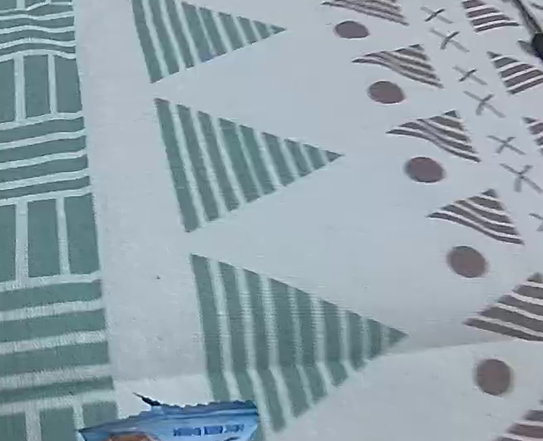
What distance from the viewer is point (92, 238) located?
0.216 metres

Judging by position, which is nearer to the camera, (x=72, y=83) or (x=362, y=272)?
(x=362, y=272)

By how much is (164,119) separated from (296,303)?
3.86 inches

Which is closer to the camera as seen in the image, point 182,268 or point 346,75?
point 182,268

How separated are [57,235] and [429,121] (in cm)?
18.0

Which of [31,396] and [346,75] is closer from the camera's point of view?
[31,396]

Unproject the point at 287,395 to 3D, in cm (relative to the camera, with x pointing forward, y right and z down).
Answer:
(20.0, 0.6, 5.7)

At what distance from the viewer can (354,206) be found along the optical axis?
25.1cm

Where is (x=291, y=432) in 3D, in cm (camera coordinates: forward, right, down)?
(19.2, 0.7, 6.7)

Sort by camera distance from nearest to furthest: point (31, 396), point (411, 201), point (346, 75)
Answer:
point (31, 396) < point (411, 201) < point (346, 75)

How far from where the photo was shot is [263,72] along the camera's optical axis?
0.945ft

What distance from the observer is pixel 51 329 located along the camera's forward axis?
0.629ft

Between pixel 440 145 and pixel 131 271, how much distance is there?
15.7 cm

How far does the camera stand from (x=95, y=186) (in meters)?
0.232

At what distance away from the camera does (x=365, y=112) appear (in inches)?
11.26

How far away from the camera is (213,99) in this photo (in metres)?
0.272

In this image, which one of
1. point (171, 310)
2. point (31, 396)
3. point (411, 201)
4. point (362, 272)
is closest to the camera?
point (31, 396)

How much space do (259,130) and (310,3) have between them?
10.8 cm

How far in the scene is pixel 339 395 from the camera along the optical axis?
8.02 inches

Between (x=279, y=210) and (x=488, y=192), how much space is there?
0.104 metres

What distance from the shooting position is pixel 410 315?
0.745 ft

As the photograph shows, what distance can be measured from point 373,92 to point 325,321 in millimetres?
129

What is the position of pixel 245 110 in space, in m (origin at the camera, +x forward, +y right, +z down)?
(0.271, -0.010, -0.048)
